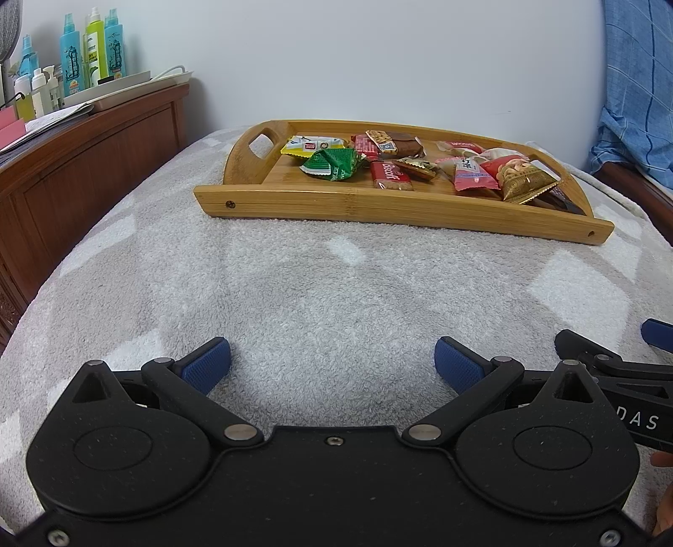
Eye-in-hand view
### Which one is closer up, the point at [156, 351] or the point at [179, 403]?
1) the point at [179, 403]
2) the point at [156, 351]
1

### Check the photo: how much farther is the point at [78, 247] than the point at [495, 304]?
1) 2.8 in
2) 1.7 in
1

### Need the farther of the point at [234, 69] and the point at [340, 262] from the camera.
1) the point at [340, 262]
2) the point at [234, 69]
2

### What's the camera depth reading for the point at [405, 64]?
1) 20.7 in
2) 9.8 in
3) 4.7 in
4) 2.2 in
1

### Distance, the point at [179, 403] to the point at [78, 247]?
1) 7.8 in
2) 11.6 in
2

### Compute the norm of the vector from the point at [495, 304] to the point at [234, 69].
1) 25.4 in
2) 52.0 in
1

